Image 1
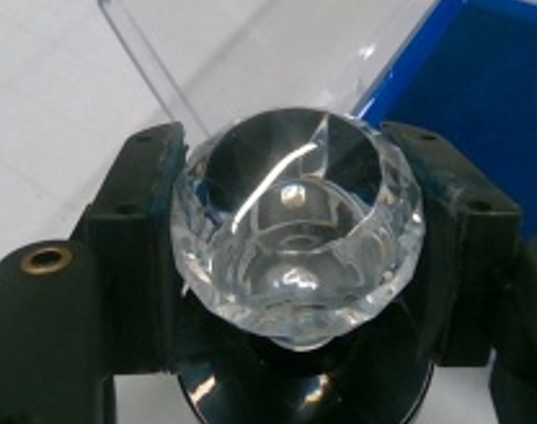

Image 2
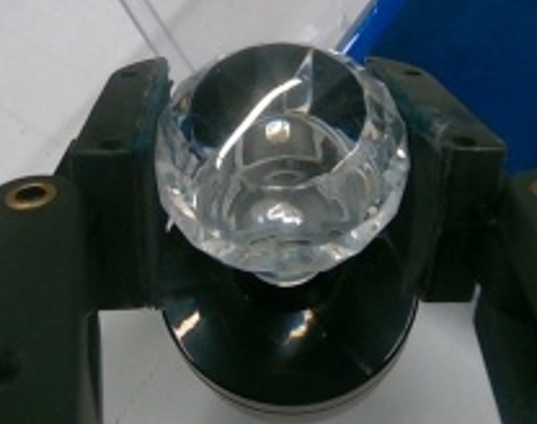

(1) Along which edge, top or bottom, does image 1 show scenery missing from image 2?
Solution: top
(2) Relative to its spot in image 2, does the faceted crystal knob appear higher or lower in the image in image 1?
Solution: lower
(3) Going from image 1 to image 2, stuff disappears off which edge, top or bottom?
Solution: top
